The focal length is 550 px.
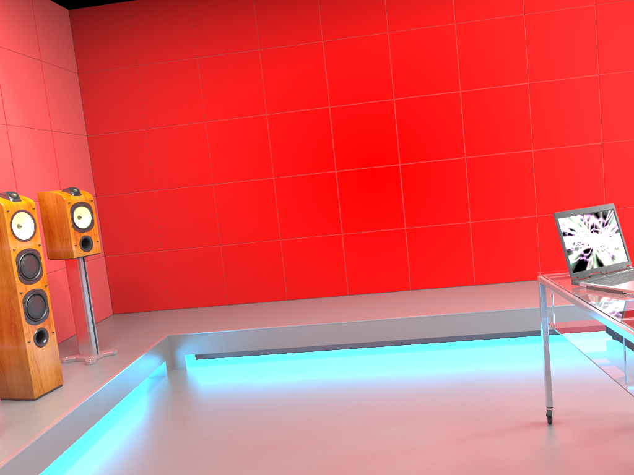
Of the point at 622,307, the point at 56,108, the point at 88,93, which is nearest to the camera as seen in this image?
the point at 622,307

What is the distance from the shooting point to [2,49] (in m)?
3.53

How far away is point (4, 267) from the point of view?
8.82ft

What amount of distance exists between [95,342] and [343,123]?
93.3 inches

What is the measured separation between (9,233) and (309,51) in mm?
2553

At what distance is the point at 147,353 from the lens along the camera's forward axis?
3416 millimetres

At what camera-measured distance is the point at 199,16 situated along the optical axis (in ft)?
14.1

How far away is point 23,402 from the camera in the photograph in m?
2.74

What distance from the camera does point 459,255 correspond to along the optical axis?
430 centimetres

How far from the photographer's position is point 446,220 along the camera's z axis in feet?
14.0

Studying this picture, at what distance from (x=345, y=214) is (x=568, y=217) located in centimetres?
231

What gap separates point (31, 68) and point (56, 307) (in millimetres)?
1672

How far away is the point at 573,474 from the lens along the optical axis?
2.07m

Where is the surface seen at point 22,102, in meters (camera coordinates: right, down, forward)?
(-1.98, -0.90, 3.69)

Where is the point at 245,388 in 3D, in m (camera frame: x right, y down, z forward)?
(-0.43, 0.91, 3.30)

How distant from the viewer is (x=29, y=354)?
8.95 feet

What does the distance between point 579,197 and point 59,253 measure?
12.0 ft

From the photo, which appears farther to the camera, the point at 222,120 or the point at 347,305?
the point at 222,120

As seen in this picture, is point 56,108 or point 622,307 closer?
point 622,307

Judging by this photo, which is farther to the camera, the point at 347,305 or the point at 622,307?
the point at 347,305

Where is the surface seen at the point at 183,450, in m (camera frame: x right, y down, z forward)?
(-0.63, 1.01, 2.59)

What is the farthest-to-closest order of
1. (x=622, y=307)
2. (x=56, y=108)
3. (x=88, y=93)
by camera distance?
(x=88, y=93), (x=56, y=108), (x=622, y=307)

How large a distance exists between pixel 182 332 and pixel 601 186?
10.7 ft
